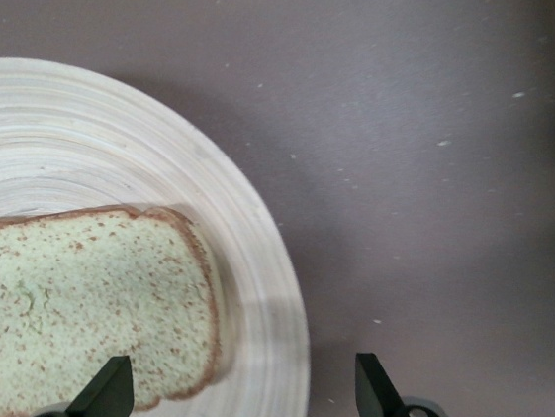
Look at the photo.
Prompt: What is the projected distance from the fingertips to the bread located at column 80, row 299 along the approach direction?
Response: 1.4 in.

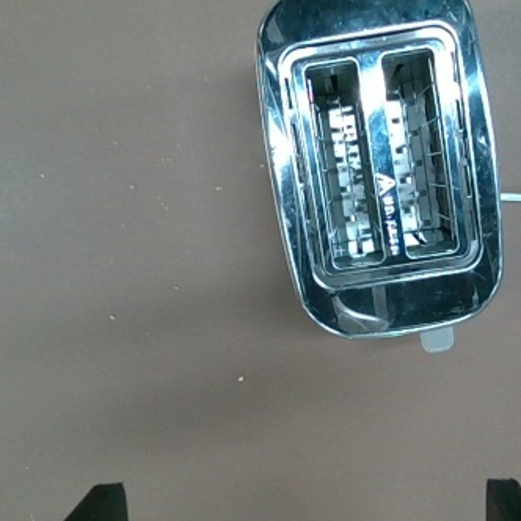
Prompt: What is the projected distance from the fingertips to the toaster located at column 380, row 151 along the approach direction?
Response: 10.5 in.

